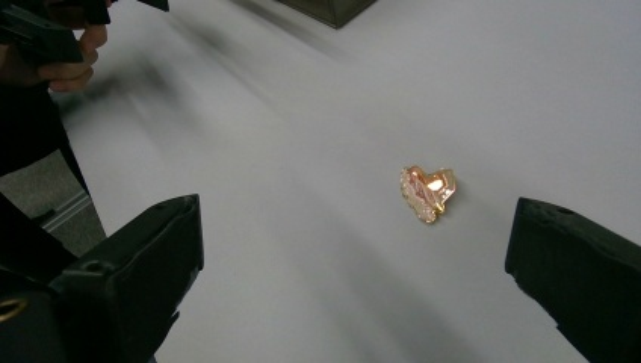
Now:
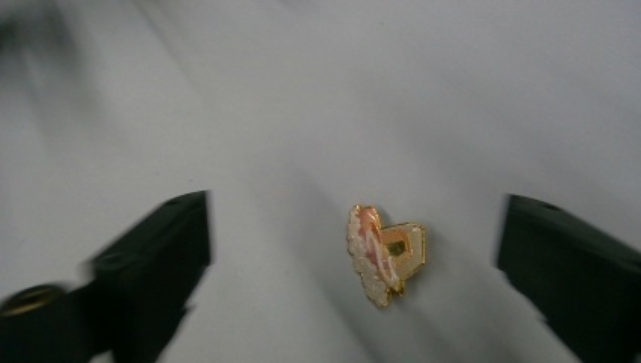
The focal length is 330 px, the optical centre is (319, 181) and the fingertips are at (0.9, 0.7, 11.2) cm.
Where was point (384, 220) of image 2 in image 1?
[426, 171]
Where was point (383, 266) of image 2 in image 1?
[429, 198]
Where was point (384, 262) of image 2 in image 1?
[429, 195]
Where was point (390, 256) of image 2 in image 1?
[433, 191]
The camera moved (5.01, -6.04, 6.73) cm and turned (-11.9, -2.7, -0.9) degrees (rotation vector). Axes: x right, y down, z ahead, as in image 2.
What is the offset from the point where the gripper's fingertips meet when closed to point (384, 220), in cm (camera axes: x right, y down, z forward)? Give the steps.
Same point in image 1: (426, 171)
Lens distortion: small
Without the rotation = (426, 171) rotated by (11.9, 2.7, 0.9) degrees = (448, 102)
Shift in y = 102 - 220 = -118 px
Pixels from centre = 102 - 181 = -79 px
Depth = (focal length · move down - pixels from centre · move ahead) / shift = (330 · (-6.04) - (-79) · 6.73) / (-118) = (-1993.2 - (-531.67)) / (-118) = -1461.53 / (-118) = 12.4 cm
Right of the camera = (x - centre x) · depth / focal length = (384 - 319) · 12.4 / 330 = 2.4 cm
Down from the camera = (y - centre y) · depth / focal length = (220 - 181) · 12.4 / 330 = 1.5 cm
Offset = (right, down, depth) - fingertips = (2.4, 1.5, 12.4) - (0.9, 0.7, 11.2) = (1.5, 0.8, 1.2) cm
If I closed now, would that point be between the fingertips? maybe
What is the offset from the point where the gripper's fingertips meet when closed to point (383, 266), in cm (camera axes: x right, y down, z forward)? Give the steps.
Same point in image 1: (429, 198)
Lens distortion: small
Without the rotation = (429, 198) rotated by (11.9, 2.7, 0.9) degrees = (448, 131)
Shift in y = 131 - 266 = -135 px
Pixels from centre = 131 - 181 = -50 px
Depth = (focal length · move down - pixels from centre · move ahead) / shift = (330 · (-6.04) - (-50) · 6.73) / (-135) = (-1993.2 - (-336.5)) / (-135) = -1656.7 / (-135) = 12.3 cm
Right of the camera = (x - centre x) · depth / focal length = (383 - 319) · 12.3 / 330 = 2.4 cm
Down from the camera = (y - centre y) · depth / focal length = (266 - 181) · 12.3 / 330 = 3.2 cm
Offset = (right, down, depth) - fingertips = (2.4, 3.2, 12.3) - (0.9, 0.7, 11.2) = (1.5, 2.5, 1.1) cm
If I closed now, would that point be between the fingertips? no
